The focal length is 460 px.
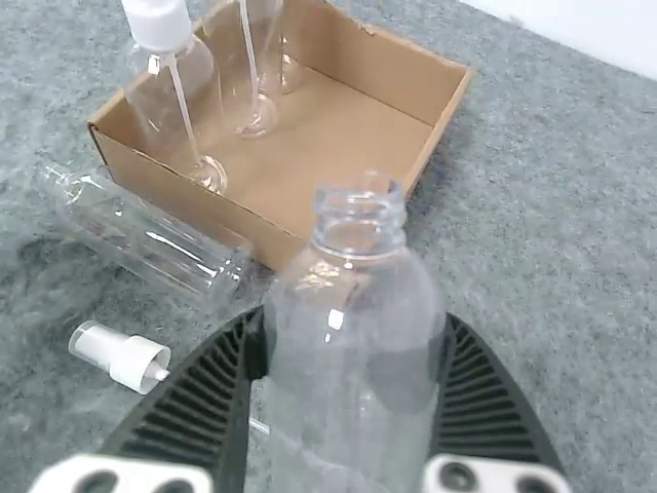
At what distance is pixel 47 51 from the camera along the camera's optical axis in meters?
0.324

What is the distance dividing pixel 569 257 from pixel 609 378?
0.076 m

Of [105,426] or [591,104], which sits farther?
[591,104]

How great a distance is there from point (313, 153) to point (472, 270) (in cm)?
12.6

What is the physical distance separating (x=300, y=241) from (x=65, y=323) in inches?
4.94

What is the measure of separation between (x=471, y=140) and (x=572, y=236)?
0.096 metres

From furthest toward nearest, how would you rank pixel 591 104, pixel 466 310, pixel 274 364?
pixel 591 104 > pixel 466 310 > pixel 274 364

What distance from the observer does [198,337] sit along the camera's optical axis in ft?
0.779

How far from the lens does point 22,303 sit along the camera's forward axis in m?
0.233

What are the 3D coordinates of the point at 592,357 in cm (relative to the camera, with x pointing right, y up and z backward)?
(14.4, -6.2, -26.2)

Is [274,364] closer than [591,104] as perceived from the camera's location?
Yes

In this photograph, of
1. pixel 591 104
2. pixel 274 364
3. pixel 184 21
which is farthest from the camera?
pixel 591 104

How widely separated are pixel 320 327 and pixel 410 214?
0.189 metres

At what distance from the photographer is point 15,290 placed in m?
0.236

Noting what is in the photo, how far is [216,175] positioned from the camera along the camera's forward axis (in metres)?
0.286

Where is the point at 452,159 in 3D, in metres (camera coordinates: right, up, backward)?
(0.080, 0.061, -0.323)

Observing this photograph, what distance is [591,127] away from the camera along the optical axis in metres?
0.359

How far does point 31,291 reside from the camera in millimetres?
237

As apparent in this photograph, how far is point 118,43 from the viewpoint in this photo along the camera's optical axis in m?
0.337

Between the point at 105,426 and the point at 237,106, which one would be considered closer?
the point at 105,426

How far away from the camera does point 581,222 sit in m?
0.310

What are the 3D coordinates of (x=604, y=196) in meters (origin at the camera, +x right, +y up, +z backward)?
(0.186, 0.035, -0.325)

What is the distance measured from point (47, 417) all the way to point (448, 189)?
256mm
